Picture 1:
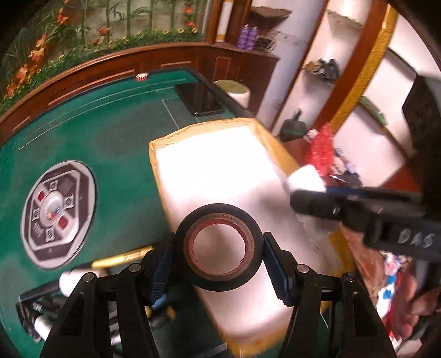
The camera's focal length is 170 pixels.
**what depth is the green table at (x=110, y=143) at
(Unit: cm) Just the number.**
25.7

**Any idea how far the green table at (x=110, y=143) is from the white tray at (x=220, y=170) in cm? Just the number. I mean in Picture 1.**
21.1

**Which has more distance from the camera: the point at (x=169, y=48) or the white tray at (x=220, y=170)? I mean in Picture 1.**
point at (x=169, y=48)

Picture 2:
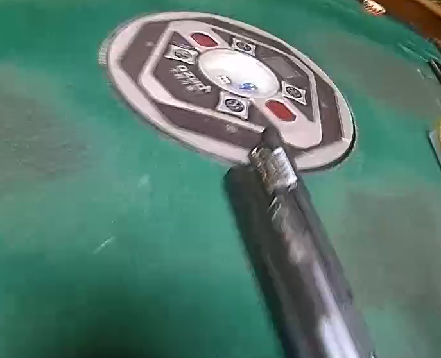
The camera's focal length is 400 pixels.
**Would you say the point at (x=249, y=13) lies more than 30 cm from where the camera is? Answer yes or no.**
yes

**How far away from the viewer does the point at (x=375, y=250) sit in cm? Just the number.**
21.7

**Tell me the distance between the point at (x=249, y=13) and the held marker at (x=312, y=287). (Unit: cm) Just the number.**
31.0

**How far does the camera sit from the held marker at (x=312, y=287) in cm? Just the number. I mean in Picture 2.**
16.9

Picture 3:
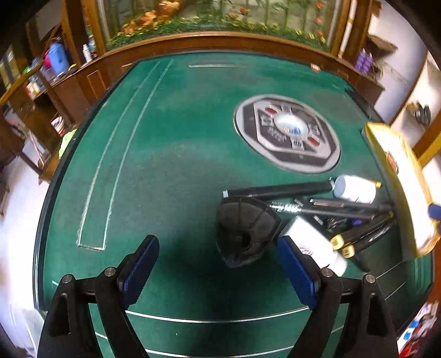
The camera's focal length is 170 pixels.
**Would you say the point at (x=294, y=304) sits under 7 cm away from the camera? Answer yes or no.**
no

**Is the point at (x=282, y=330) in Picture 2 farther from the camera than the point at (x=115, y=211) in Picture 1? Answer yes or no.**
no

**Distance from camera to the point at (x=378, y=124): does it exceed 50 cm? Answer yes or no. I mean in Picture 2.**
no

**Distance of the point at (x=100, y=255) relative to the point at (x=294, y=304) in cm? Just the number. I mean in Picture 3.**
21.3

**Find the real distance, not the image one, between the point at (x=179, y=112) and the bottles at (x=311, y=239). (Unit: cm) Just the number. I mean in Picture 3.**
25.9

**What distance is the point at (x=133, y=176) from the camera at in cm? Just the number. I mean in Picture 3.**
19.5

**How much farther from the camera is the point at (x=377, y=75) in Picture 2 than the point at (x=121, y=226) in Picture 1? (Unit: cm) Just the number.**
21.1

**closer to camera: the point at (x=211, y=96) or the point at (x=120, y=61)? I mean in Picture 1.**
point at (x=211, y=96)

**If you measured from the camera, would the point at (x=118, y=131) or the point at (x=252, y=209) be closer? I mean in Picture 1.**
point at (x=252, y=209)

